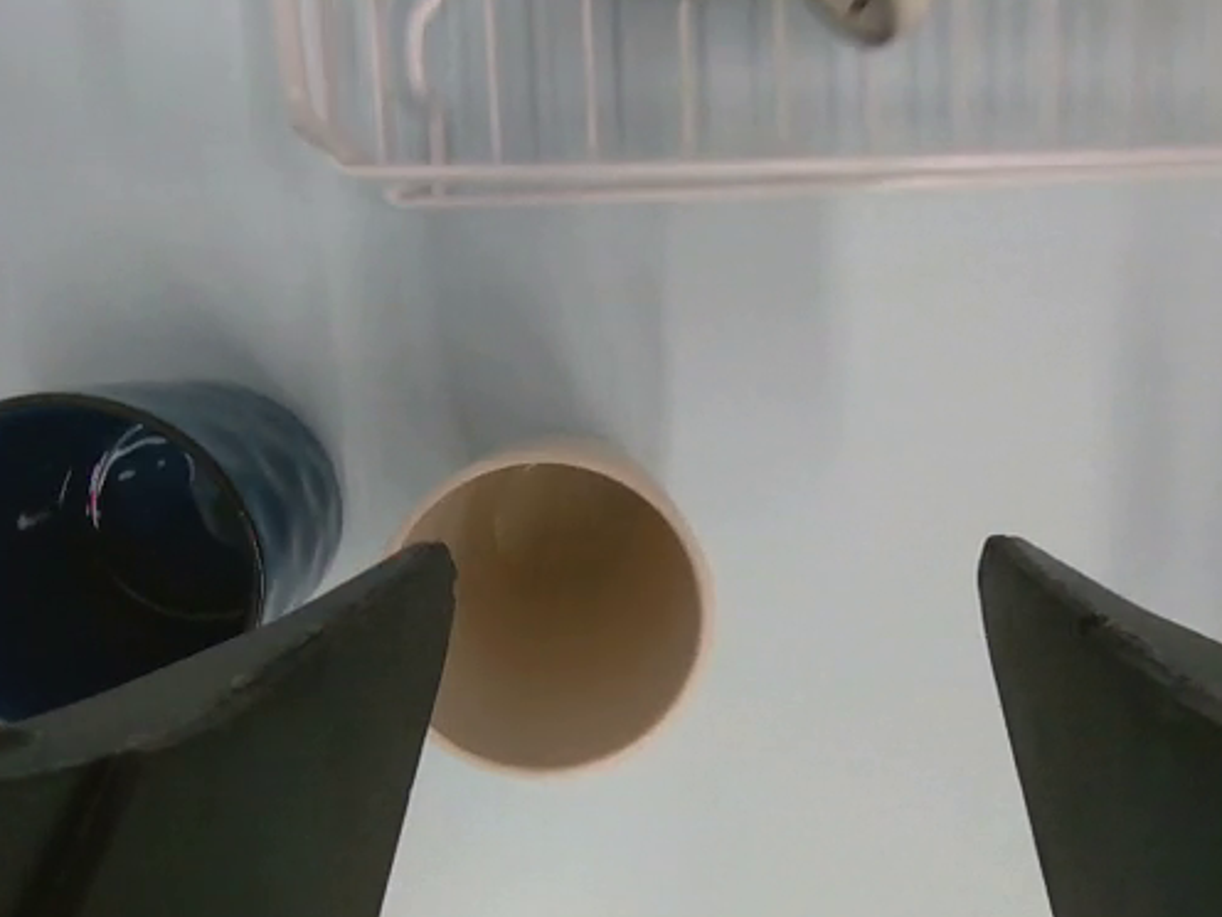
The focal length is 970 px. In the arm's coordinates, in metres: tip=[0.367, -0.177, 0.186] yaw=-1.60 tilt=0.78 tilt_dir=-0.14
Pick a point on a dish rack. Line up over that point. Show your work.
Dish rack: pixel (1124, 28)
Where the gripper would land: (663, 447)
Offset right in the picture ≈ 0.157 m
Offset up in the picture ≈ 0.139 m
Picture right, in the arm's axes = (cos(yaw), sin(yaw)) = (cos(-1.60), sin(-1.60)) = (-0.029, -1.000)
Picture up, in the arm's axes = (-sin(yaw), cos(yaw)) = (1.000, -0.029)
Move = offset right × picture right + offset up × picture up = 0.157 × (-0.029, -1.000) + 0.139 × (1.000, -0.029) = (0.134, -0.161) m
Target = tip + move = (0.367, -0.177) + (0.134, -0.161) = (0.501, -0.338) m
Length of the move = √(0.134² + (-0.161)²) = 0.209 m
Lined up before moving (within 0.02 m)? 0.209 ≥ 0.02, so no
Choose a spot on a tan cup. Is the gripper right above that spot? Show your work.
Tan cup: pixel (582, 600)
Where the gripper would land: (663, 447)
Offset right in the picture ≈ -0.028 m
Offset up in the picture ≈ -0.050 m
Picture right, in the arm's axes = (cos(yaw), sin(yaw)) = (cos(-1.60), sin(-1.60)) = (-0.029, -1.000)
Picture up, in the arm's axes = (-sin(yaw), cos(yaw)) = (1.000, -0.029)
Move = offset right × picture right + offset up × picture up = -0.028 × (-0.029, -1.000) + (-0.050) × (1.000, -0.029) = (-0.049, 0.029) m
Target = tip + move = (0.367, -0.177) + (-0.049, 0.029) = (0.318, -0.148) m
Length of the move = √((-0.049)² + 0.029²) = 0.057 m
Lined up (within 0.02 m)? 0.057 ≥ 0.02, so no
